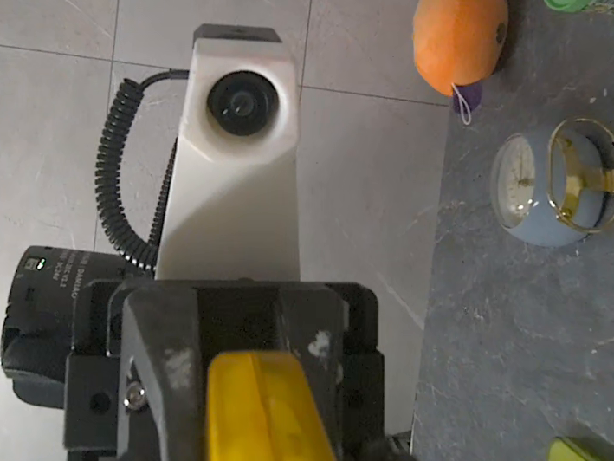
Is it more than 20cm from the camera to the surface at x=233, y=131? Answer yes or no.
No
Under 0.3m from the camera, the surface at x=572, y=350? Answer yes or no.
No
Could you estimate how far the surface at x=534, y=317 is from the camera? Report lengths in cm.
Roughly 52.8cm
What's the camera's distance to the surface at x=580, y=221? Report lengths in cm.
Roughly 43.6cm
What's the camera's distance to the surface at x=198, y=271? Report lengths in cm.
Roughly 17.9cm
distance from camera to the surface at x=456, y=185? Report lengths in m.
Roughly 0.689m
